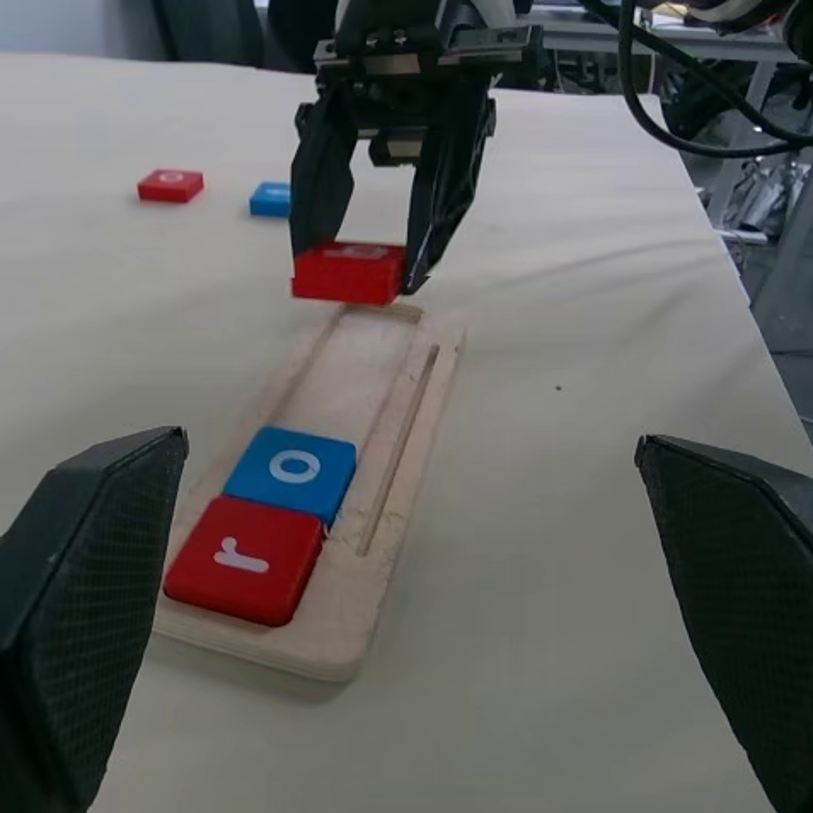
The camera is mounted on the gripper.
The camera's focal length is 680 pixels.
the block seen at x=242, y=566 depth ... 6.9 inches
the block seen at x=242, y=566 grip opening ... 1.4 inches
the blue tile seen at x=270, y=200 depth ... 15.1 inches
